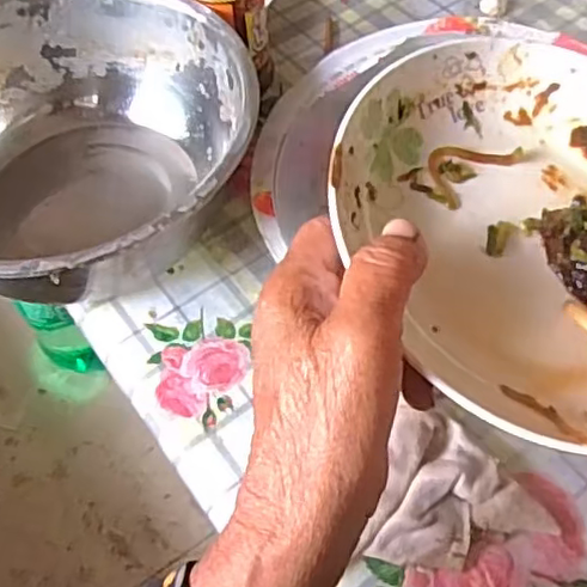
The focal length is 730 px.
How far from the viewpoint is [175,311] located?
1.555 ft

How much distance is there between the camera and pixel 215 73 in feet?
1.639

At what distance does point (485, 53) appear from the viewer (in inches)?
12.36

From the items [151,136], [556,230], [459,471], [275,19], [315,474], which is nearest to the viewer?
[315,474]

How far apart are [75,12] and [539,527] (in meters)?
0.453

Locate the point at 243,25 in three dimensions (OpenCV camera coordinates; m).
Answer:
(-0.035, -0.189, 0.504)

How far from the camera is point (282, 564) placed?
0.225 metres

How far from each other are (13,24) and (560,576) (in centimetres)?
49.3

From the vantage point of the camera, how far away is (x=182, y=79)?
530 mm

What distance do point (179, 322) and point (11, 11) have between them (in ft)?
0.837

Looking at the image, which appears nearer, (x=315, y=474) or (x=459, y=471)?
(x=315, y=474)

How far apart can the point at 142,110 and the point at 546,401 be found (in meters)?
0.367

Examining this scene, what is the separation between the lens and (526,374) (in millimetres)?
271

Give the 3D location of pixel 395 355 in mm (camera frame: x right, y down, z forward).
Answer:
(32, 19, 228)

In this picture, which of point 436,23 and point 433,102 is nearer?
point 433,102

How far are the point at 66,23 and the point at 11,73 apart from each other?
0.055 meters

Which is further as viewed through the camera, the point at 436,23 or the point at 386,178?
the point at 436,23

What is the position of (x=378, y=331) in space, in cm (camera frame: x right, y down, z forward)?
(2.6, 1.1, 22.5)

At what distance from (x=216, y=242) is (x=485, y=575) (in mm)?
265

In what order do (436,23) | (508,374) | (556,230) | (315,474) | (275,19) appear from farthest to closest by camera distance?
(275,19) → (436,23) → (556,230) → (508,374) → (315,474)

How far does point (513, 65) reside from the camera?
31.9 centimetres

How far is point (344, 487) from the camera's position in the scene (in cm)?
22.4

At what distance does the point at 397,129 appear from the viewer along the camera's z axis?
0.304 m
